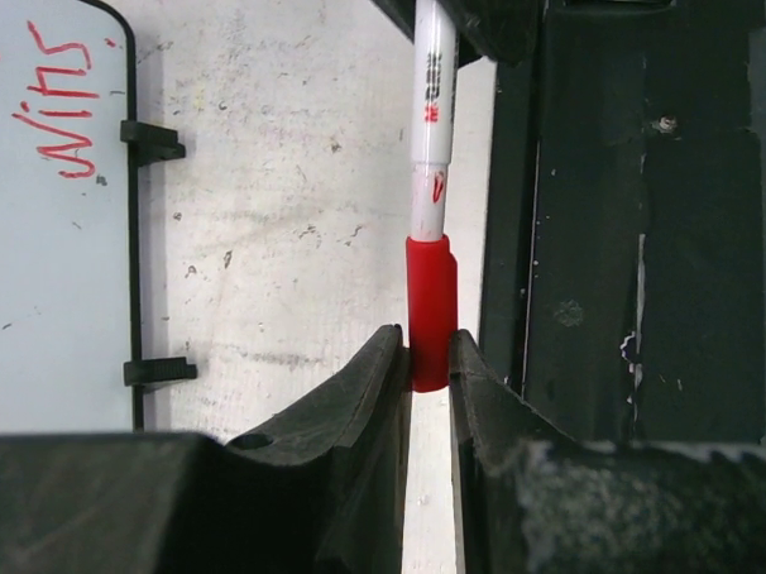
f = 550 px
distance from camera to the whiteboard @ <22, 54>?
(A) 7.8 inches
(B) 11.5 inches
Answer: (B) 11.5 inches
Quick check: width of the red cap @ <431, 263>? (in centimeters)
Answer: 1.2 centimeters
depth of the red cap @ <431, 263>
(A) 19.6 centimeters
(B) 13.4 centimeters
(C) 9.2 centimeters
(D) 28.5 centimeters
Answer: (B) 13.4 centimeters
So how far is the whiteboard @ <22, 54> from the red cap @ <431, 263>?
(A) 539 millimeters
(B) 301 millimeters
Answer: (B) 301 millimeters
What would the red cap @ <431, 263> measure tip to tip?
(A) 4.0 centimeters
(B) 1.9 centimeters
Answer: (A) 4.0 centimeters
